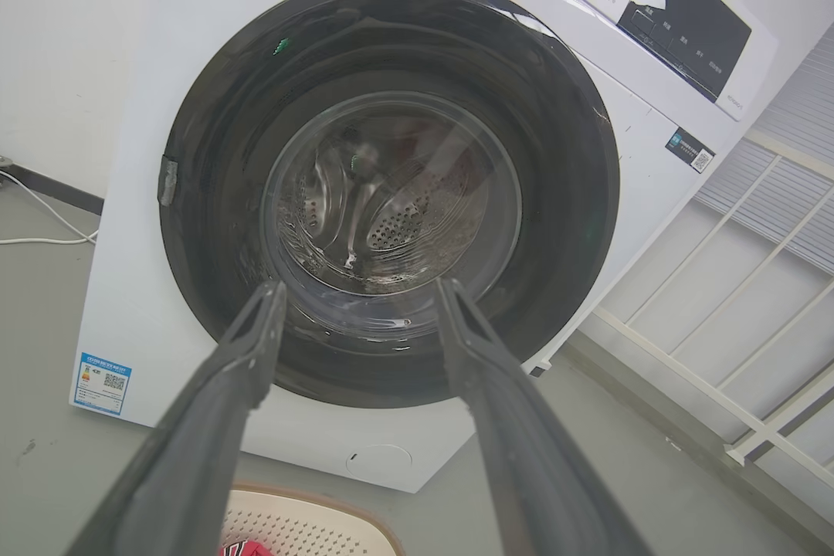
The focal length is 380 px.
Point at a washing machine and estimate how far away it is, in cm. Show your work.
Pixel: (378, 145)
Opposite edges: (117, 154), (633, 260)
Size in the image = sqrt((633 - 117)^2 + (260 - 154)^2) = 527 px
Real size ≈ 62.7 cm
Depth = focal length * real size / size in the image = 380 * 62.7 / 527 = 45.2 cm
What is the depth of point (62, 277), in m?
0.81
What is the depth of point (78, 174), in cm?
99.1
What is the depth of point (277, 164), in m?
0.42
